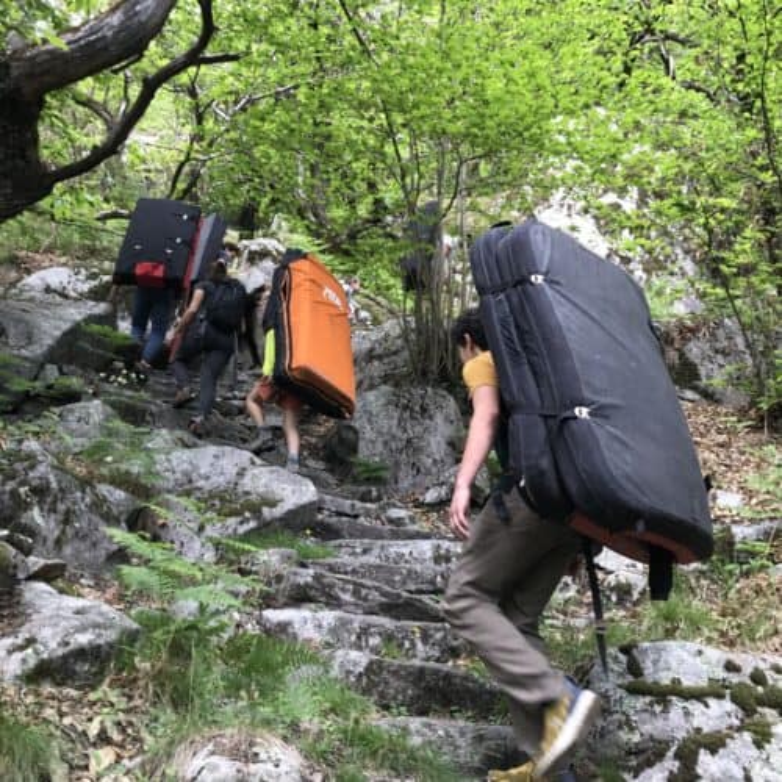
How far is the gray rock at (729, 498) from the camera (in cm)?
797.7
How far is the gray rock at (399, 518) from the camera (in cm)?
842.6
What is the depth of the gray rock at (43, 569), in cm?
417.6
